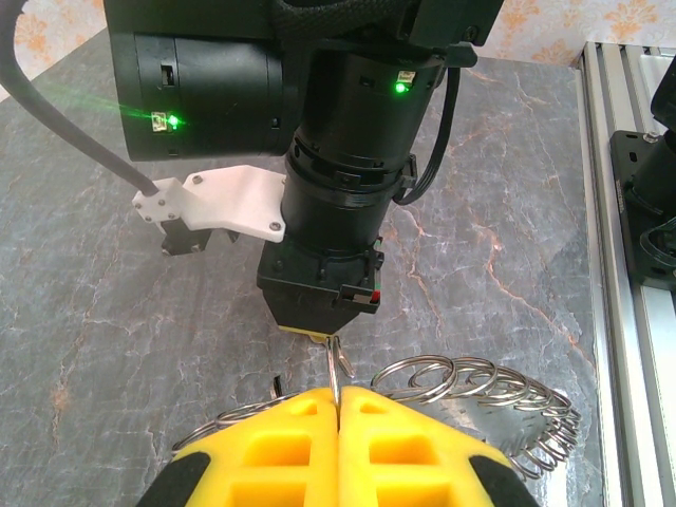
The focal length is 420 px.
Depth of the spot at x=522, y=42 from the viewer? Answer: roughly 60.1 cm
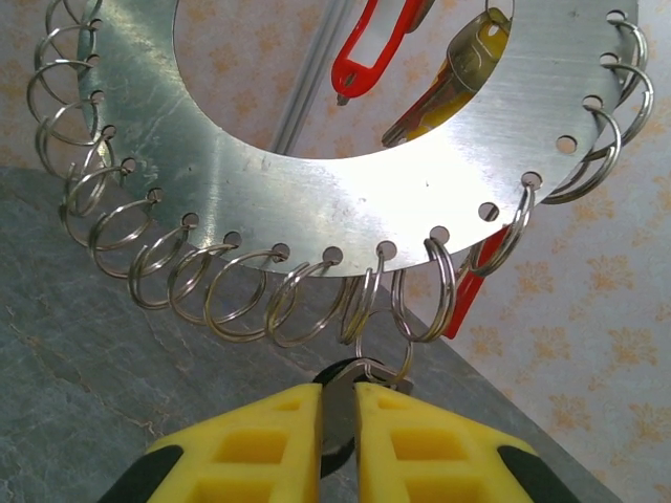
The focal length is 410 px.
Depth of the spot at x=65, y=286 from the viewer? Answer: roughly 41.0 cm
